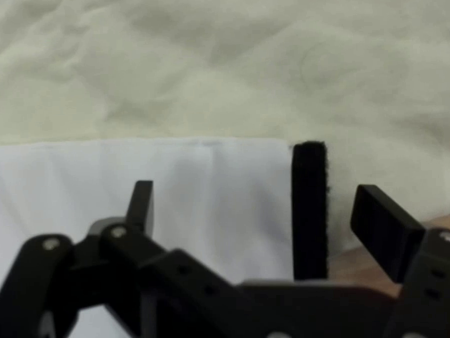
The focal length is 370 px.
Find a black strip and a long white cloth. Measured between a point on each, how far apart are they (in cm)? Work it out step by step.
Black strip: at (310, 210), depth ≈ 16.3 cm
Long white cloth: at (78, 193), depth ≈ 20.1 cm
Difference in the image plane ≈ 11.4 cm
Depth difference = 20.1 - 16.3 = 3.8 cm
Distance = √(difference in the image plane² + depth difference²) = √(11.4² + 3.8²) = 12.0 cm
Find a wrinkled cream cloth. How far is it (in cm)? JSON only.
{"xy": [189, 68], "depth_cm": 18.5}
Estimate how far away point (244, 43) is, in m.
0.176
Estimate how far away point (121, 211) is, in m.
0.196
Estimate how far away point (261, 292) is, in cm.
8.8
